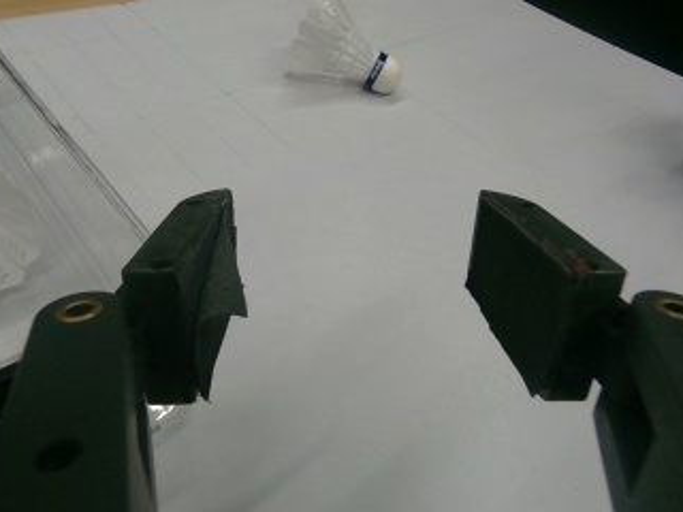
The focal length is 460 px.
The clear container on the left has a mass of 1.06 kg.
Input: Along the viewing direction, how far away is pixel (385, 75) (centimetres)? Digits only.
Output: 32.6
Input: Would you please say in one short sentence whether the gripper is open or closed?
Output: The gripper is open.
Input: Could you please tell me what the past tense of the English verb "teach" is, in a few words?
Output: It is "taught".
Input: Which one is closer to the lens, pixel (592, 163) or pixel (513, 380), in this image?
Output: pixel (513, 380)
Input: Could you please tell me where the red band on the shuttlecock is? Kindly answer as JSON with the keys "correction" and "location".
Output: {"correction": "The band on the shuttlecock is blue, not red.", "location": "next to the rounded white tip"}
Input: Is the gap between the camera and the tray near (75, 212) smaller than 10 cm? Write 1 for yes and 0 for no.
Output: 0
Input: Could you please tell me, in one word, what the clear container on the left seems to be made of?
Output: Plastic
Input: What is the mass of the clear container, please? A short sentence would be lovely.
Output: The clear container has a mass of 1.06 kg.
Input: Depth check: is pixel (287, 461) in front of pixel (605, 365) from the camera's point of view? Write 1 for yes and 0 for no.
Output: 0
